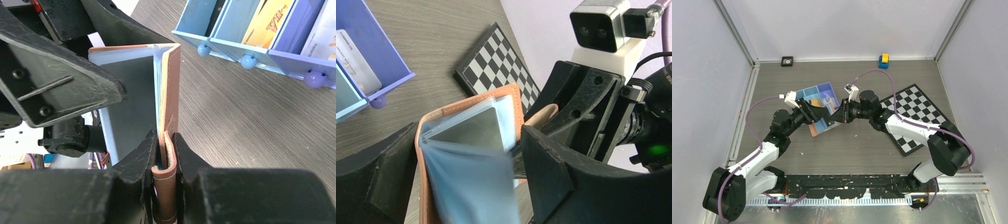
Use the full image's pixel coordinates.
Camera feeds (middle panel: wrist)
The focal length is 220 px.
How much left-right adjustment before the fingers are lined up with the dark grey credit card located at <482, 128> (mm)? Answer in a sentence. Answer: Taken left-right from the claw, the dark grey credit card located at <482, 128> is located 9 millimeters to the right.
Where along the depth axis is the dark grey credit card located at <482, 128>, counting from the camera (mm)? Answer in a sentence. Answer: Along the camera's viewing axis, the dark grey credit card located at <482, 128> is 148 millimeters out.
